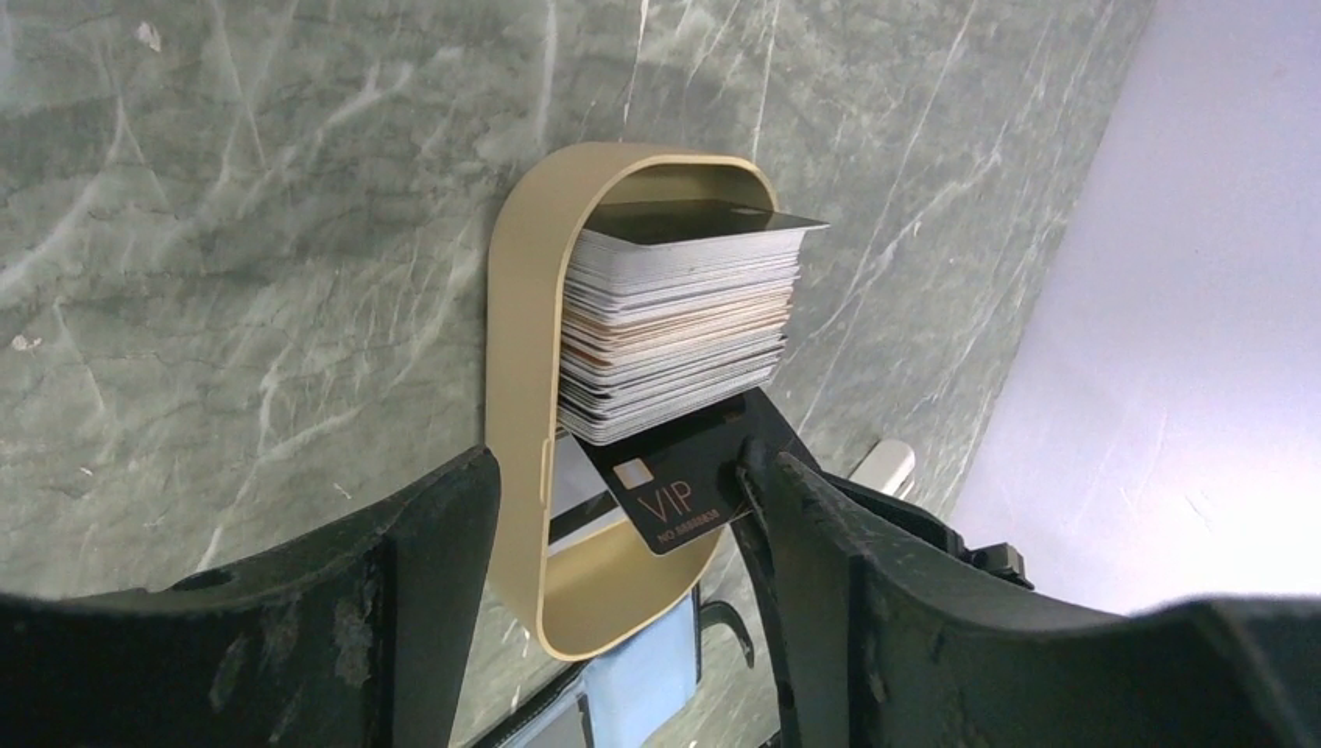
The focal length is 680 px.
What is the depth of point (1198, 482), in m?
0.648
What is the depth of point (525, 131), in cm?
20.7
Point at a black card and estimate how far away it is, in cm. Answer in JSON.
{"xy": [667, 468], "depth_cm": 21.1}
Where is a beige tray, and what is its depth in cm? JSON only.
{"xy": [584, 596], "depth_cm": 28.6}
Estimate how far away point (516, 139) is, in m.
0.206
